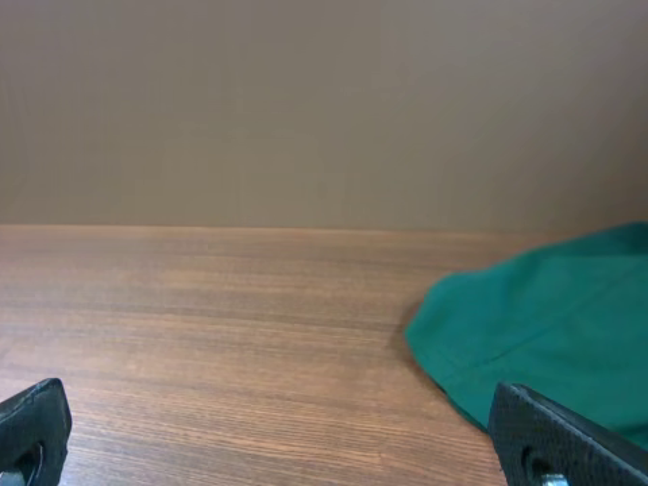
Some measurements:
I need the distance between the fingertips and the green cloth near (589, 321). A rough figure will do. 336 mm
